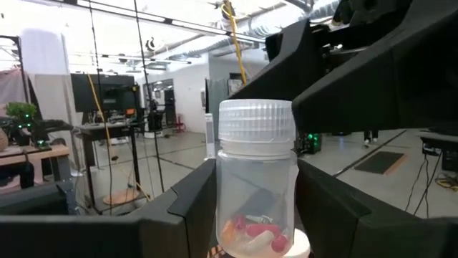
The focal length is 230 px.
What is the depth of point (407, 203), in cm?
236.0
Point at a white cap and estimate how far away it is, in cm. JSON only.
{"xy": [256, 120], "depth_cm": 8.8}
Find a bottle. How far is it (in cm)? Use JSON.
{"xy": [256, 165], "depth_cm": 8.9}
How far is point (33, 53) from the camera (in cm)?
297.3
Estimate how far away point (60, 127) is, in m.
2.031
